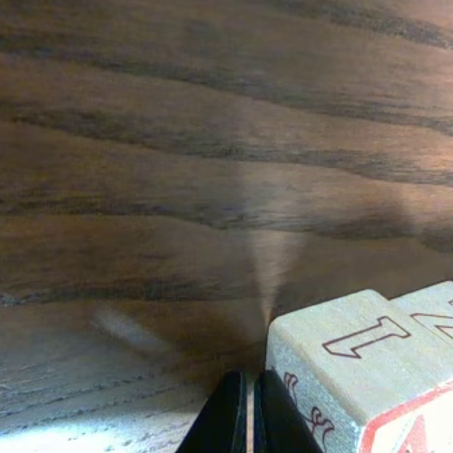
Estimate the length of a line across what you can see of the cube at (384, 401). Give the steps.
Physical size ≈ 4.5 cm
Edges: (274, 320), (449, 449)
Apparent size = √((449 − 274)² + (449 − 320)²) = 217 px
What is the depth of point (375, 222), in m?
0.098
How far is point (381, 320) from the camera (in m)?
0.094
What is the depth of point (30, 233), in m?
0.063
